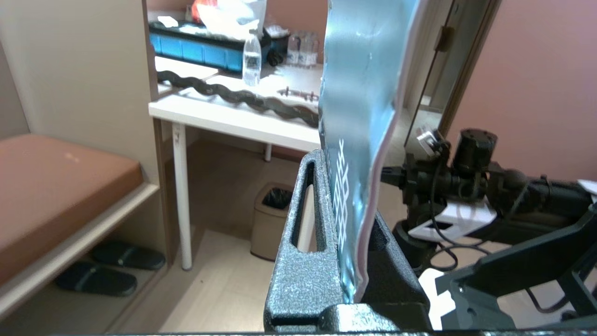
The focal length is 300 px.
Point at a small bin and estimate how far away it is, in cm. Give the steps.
Pixel: (274, 196)
Edges: (258, 256), (277, 183)
Size in the image = √((277 − 258)² + (256 − 183)²) = 75 px
Actual size ≈ 34.1 cm
Distance from the camera = focal length × actual size / size in the image = 300 × 34.1 / 75 = 136.4 cm
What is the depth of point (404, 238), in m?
0.575
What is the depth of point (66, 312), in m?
0.963
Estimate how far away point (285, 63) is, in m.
1.549
